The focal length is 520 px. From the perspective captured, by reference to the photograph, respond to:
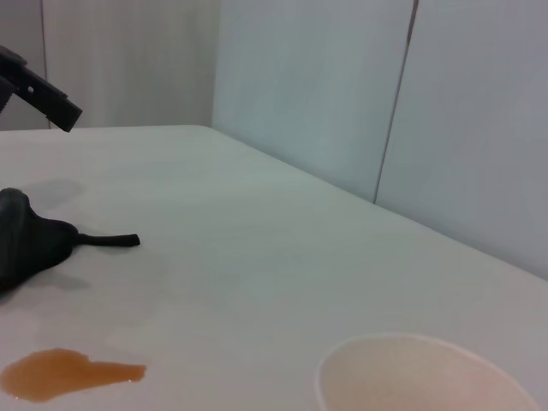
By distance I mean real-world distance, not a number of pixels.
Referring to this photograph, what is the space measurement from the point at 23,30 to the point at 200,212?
161.0 centimetres

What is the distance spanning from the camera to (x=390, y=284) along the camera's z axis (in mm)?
422

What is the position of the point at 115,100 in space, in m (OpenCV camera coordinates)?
(-0.463, -0.301, 1.470)

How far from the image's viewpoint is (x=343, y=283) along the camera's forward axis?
41.4cm

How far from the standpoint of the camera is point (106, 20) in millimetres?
1433

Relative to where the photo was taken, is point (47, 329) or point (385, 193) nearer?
point (47, 329)

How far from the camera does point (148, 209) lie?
51.2cm

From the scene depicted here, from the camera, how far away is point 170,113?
1.231 metres

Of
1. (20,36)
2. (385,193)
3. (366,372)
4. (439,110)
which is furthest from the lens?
(20,36)

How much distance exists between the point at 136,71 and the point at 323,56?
0.817 m

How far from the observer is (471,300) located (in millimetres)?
411

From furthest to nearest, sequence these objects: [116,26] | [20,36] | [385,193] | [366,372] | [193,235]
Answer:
1. [20,36]
2. [116,26]
3. [385,193]
4. [193,235]
5. [366,372]

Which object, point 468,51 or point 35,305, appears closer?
point 35,305

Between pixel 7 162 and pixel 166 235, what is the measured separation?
0.254 metres

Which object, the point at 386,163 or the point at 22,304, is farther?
the point at 386,163

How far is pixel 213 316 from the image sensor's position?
35.0 centimetres

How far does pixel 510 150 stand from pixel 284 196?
0.240m

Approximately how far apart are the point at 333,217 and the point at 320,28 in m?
0.255

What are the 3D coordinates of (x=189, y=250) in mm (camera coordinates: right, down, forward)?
(-76, 37, 439)

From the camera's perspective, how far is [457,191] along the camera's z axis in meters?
0.528

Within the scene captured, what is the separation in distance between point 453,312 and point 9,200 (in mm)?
351

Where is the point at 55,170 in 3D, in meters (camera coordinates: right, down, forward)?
(-0.250, -0.041, 0.582)

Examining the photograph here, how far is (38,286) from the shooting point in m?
0.359
